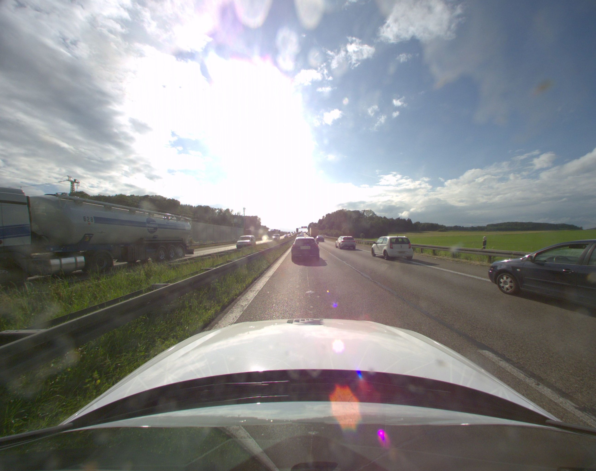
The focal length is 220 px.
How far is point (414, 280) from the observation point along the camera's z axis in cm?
750

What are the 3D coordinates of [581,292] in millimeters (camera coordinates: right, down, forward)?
(5273, 1083, 4211)

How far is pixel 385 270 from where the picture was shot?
378 inches

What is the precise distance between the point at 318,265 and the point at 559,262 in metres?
8.09

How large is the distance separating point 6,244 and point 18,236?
16.0 inches

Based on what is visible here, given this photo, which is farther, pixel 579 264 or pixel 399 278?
pixel 399 278

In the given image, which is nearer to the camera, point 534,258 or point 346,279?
point 534,258

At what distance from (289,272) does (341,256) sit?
305 inches

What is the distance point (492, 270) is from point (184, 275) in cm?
795

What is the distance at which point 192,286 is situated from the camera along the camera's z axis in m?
4.58

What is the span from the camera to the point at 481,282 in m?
7.03

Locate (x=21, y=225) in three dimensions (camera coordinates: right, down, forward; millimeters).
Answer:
(-10682, -332, 8503)

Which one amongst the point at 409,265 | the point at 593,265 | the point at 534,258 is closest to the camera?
the point at 593,265

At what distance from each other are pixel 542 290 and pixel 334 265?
7.38 meters

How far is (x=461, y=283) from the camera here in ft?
22.5

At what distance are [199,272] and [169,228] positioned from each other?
48.8ft

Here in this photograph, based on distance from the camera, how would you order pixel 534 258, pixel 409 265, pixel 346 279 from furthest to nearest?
pixel 409 265
pixel 346 279
pixel 534 258

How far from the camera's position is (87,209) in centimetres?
1142

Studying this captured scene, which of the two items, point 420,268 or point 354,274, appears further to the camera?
point 420,268

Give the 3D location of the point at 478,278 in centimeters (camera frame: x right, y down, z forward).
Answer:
(611, 150, 772)

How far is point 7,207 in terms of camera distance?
8.28 meters

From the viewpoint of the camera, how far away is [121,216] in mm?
13257

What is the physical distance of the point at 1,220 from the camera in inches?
362
